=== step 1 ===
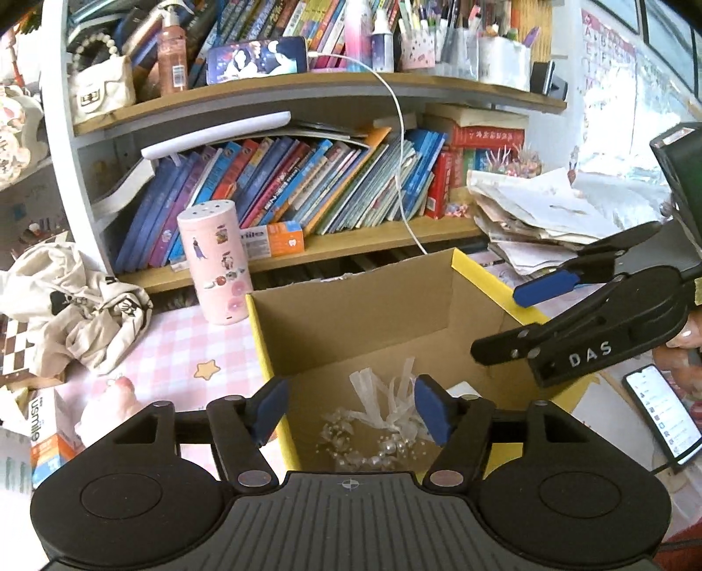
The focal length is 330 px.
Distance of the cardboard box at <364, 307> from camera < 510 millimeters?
yes

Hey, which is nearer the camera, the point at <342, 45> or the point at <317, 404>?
the point at <317, 404>

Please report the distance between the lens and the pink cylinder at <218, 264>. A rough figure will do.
407 millimeters

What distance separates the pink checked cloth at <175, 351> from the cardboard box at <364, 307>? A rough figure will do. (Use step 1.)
274 millimeters

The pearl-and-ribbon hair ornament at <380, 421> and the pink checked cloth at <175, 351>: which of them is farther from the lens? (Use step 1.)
the pink checked cloth

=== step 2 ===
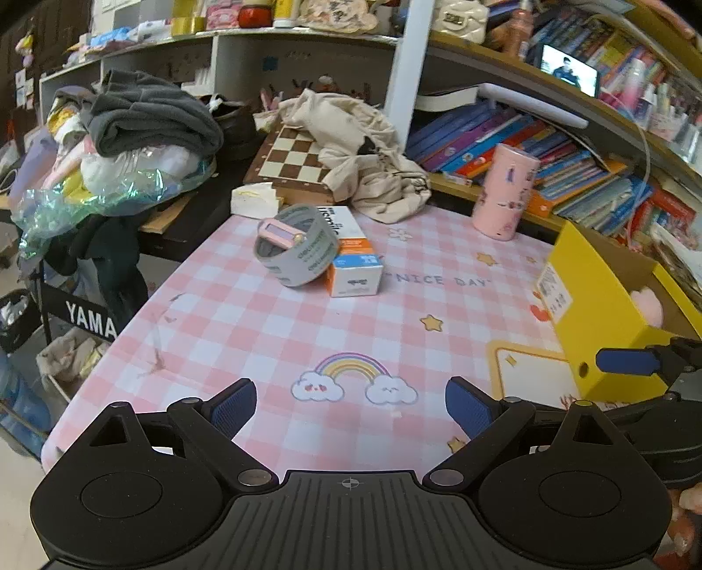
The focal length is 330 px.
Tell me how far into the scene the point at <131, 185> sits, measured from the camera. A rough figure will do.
297 millimeters

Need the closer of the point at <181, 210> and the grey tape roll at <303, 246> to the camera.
the grey tape roll at <303, 246>

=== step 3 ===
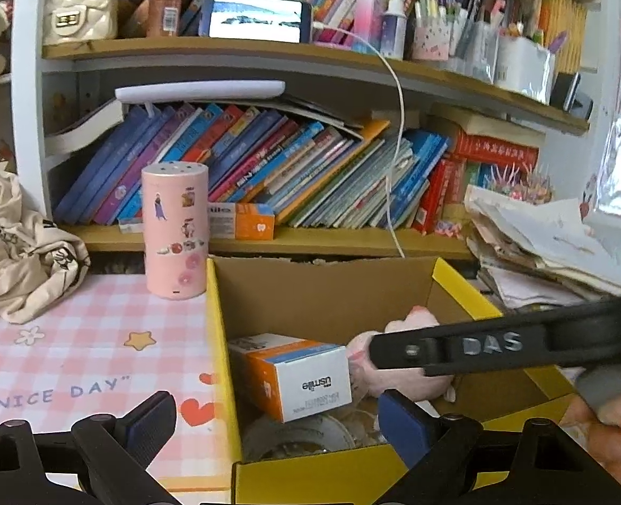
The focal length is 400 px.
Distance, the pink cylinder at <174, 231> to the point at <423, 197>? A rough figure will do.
457 millimeters

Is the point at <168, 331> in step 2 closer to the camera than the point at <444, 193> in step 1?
yes

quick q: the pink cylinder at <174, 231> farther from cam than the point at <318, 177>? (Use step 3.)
no

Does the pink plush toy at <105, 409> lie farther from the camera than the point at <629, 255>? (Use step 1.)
yes

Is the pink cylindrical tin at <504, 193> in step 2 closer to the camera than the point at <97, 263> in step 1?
no

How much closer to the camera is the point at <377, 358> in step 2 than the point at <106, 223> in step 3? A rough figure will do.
281 millimeters

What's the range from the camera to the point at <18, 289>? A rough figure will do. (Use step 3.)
410 millimeters

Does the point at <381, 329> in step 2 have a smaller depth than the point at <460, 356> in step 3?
no

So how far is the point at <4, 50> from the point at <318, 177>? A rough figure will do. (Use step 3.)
568 millimeters

